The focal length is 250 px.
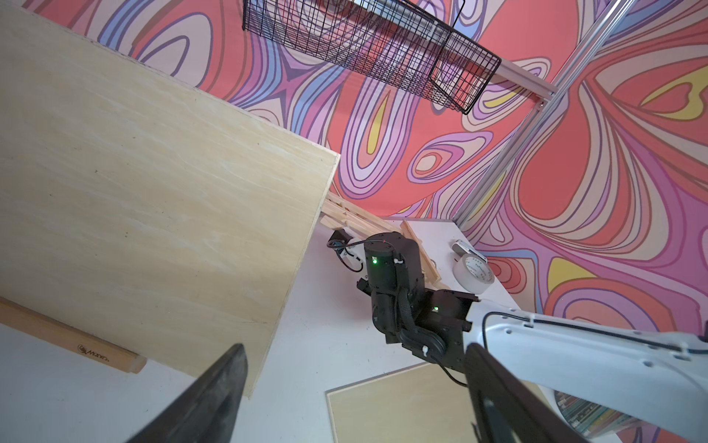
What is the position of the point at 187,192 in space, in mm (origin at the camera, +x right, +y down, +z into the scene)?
(-175, -25, 257)

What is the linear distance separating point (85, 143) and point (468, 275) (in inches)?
28.92

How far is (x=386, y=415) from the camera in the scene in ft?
1.275

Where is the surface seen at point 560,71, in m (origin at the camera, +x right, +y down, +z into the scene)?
(0.548, -0.367, 0.660)

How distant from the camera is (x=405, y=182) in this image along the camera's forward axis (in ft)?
2.497

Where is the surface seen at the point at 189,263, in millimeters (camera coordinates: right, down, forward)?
(-183, 47, 272)

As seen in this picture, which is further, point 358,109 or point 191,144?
point 358,109

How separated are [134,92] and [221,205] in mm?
128

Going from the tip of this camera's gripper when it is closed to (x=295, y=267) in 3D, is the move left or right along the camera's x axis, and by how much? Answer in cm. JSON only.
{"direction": "left", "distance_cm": 6.5}

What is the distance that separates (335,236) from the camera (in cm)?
45.9

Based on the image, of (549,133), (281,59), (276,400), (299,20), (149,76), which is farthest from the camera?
(549,133)

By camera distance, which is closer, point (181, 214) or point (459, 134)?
point (181, 214)

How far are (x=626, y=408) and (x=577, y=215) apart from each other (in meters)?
0.548

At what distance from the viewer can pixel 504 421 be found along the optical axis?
7.7cm

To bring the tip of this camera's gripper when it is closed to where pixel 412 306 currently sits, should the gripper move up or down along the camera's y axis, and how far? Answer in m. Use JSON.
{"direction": "down", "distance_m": 0.060}

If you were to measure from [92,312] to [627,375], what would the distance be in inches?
21.68

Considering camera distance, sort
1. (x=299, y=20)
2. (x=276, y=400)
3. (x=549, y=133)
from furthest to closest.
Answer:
(x=549, y=133)
(x=299, y=20)
(x=276, y=400)

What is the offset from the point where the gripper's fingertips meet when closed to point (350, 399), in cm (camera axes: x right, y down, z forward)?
(-0.9, 21.7, 29.3)

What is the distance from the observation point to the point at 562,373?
0.242m

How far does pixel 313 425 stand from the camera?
352mm

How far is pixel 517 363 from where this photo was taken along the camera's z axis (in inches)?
10.27

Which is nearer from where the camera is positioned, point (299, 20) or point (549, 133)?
point (299, 20)

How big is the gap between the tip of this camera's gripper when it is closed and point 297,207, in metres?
0.182

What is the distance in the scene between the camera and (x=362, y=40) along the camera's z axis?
0.480 m

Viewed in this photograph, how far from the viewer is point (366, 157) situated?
660 mm

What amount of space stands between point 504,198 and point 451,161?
0.723ft

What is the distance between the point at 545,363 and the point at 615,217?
21.04 inches
